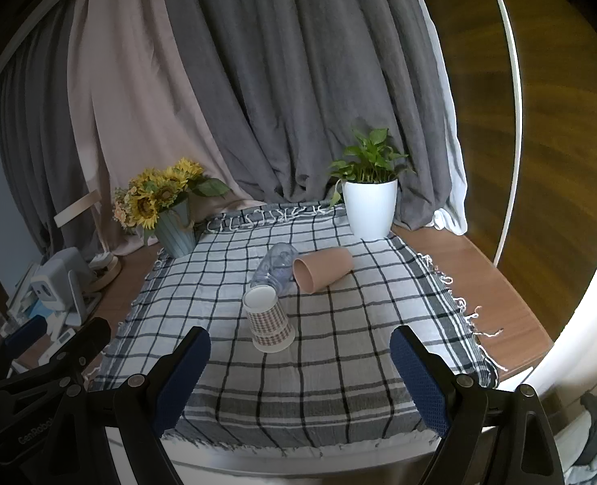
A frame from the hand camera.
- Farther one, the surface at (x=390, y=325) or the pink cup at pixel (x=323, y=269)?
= pink cup at pixel (x=323, y=269)
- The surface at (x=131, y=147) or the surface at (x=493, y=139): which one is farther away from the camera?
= surface at (x=131, y=147)
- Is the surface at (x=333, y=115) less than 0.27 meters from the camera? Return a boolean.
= false
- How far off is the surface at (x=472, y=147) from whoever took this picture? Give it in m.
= 0.478
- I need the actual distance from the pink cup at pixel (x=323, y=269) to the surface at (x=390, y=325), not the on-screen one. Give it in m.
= 0.159
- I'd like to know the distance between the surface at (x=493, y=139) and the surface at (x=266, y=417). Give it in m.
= 0.679
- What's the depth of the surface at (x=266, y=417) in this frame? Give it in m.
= 0.273
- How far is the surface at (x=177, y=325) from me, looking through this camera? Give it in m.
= 0.449
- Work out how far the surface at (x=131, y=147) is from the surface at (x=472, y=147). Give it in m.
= 0.974
